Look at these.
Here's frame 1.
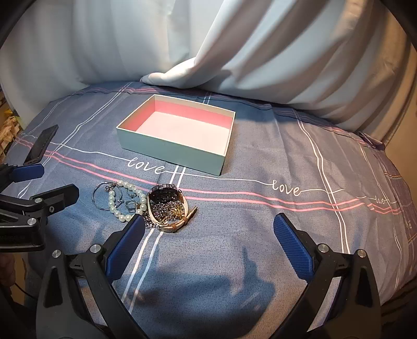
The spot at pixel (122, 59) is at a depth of 40.0 centimetres.
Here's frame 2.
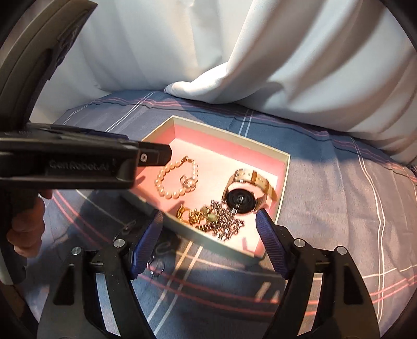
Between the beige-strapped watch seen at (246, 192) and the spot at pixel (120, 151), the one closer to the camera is the spot at pixel (120, 151).
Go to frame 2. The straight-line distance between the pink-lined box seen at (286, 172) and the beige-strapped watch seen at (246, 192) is 5.8 centimetres.
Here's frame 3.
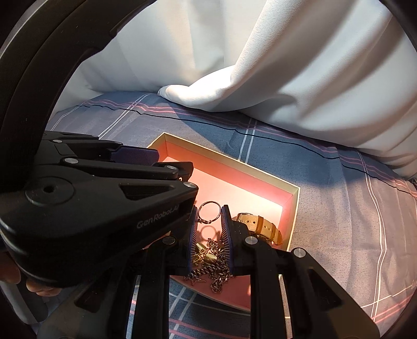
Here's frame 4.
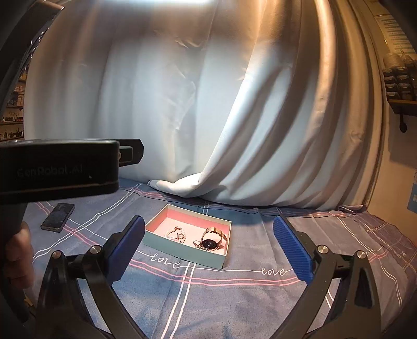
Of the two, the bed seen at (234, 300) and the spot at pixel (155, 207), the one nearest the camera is the bed seen at (234, 300).
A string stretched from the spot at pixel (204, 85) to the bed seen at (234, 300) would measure 54.8 centimetres.
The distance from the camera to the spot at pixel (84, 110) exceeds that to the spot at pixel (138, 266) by 21.8 centimetres.
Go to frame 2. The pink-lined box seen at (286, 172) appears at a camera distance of 18.4 centimetres.
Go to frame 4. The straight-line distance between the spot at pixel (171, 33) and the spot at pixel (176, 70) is 14.5 centimetres.
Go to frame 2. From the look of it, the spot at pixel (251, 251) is 16.2 centimetres from the camera.
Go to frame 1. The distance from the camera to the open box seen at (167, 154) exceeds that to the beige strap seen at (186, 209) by 5.5 centimetres.
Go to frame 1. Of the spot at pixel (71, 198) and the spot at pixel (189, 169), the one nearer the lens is the spot at pixel (71, 198).
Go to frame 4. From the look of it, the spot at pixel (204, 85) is 44.4 centimetres from the camera.
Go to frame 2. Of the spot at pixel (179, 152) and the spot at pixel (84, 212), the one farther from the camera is the spot at pixel (179, 152).
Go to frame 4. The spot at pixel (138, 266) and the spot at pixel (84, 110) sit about 61.4 centimetres from each other.
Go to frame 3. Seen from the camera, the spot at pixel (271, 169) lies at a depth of 24.2 centimetres.
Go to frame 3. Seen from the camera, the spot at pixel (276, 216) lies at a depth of 19.4 centimetres.
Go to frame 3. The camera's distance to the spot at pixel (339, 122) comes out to 18.3 centimetres.
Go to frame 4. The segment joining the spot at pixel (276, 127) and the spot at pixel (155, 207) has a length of 47.7 centimetres.
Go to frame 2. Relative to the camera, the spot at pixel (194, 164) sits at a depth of 24.6 centimetres.
